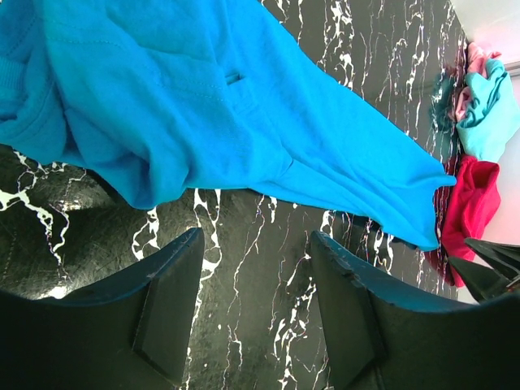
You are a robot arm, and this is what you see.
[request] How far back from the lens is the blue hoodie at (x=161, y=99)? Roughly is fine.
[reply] 17 centimetres.
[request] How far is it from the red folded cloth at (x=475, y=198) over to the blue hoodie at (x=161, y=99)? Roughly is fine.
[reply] 68 centimetres.
